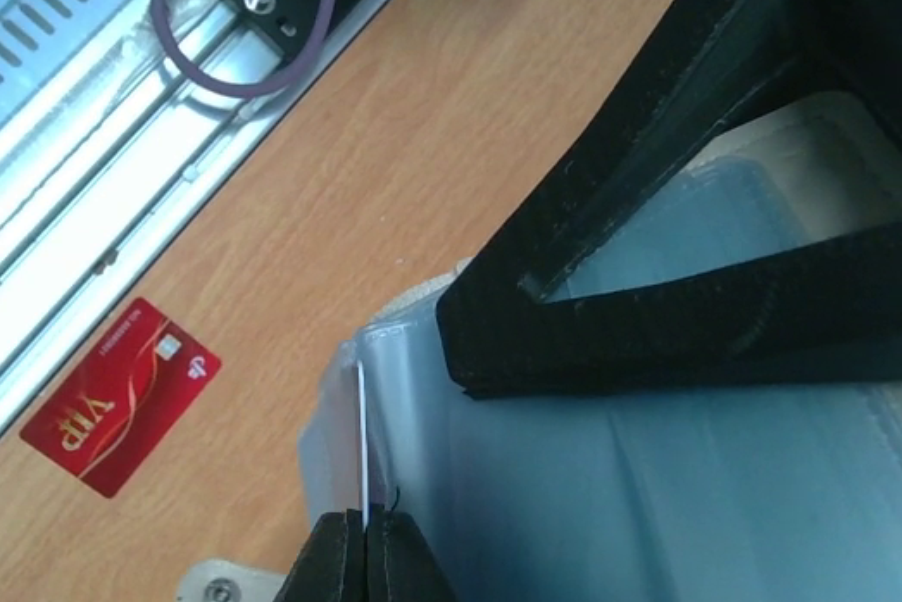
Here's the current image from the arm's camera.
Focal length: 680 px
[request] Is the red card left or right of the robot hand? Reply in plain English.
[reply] Going by the photo, left.
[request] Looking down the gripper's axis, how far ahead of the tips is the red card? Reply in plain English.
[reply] 21.0 centimeters forward.
